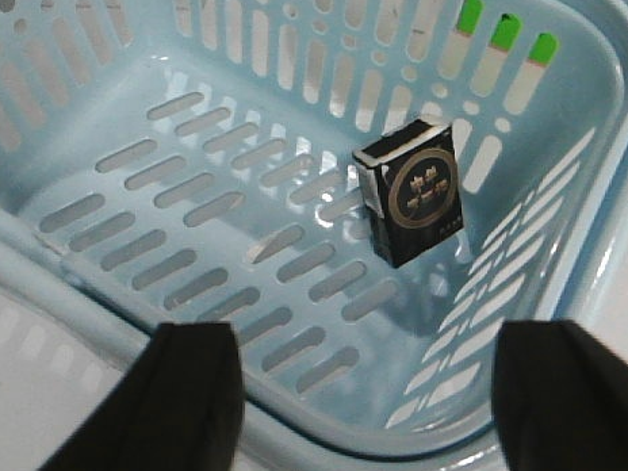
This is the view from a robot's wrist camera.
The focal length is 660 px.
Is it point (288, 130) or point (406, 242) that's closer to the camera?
point (406, 242)
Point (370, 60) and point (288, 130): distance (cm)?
roughly 9.1 cm
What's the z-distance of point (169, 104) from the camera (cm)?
roughly 43.6 cm
